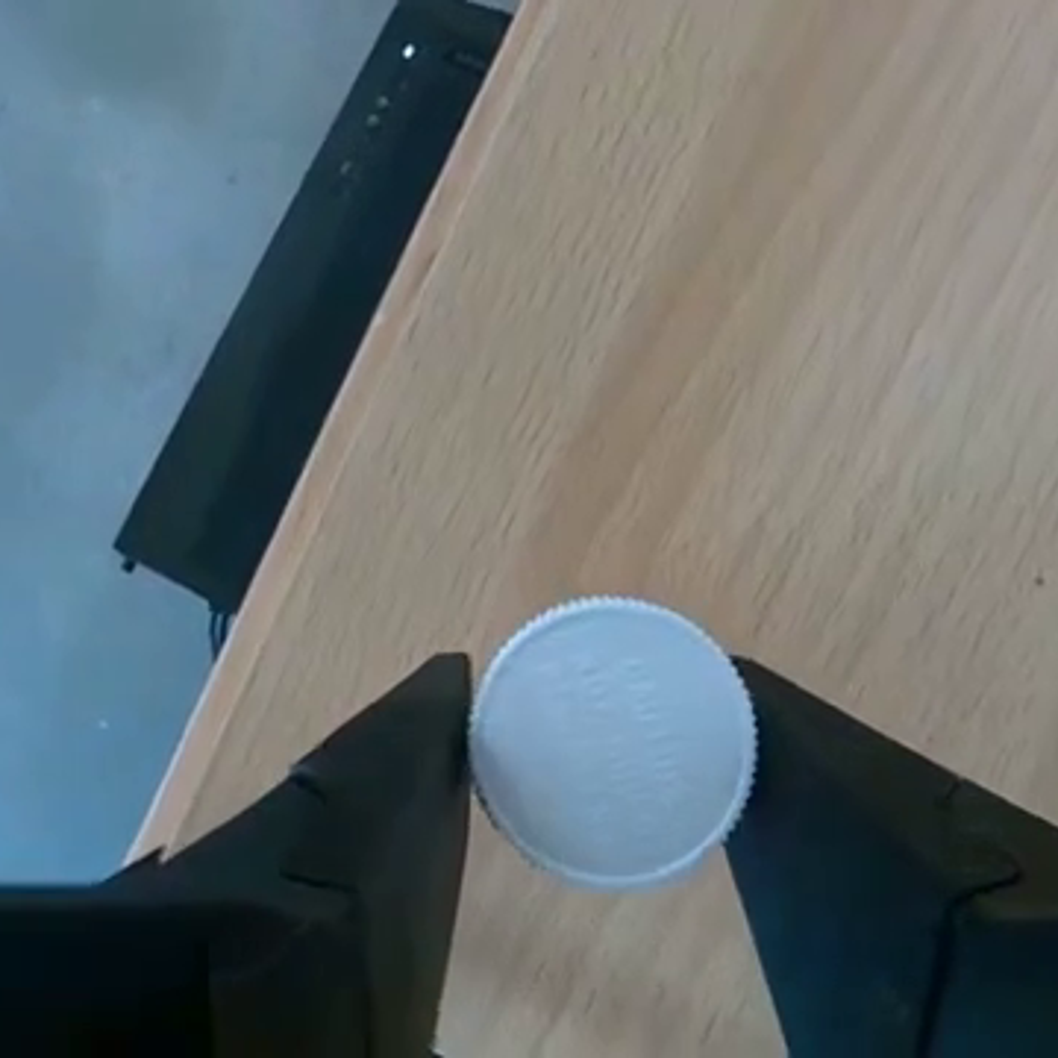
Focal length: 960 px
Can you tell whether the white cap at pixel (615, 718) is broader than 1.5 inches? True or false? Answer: false
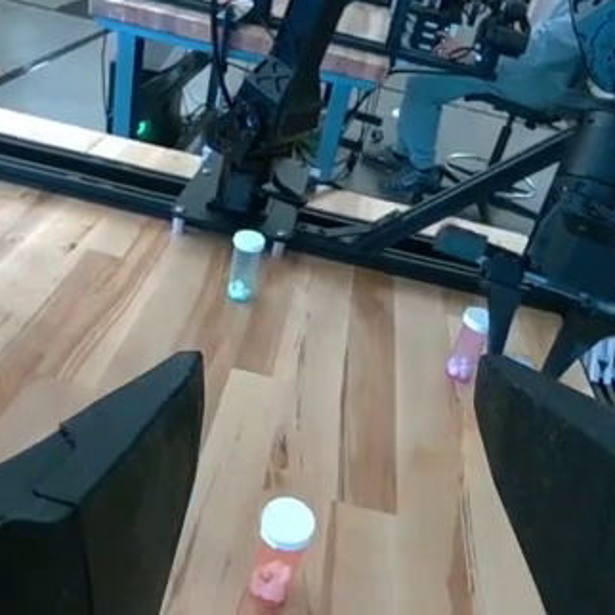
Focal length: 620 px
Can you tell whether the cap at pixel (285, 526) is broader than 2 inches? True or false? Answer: false
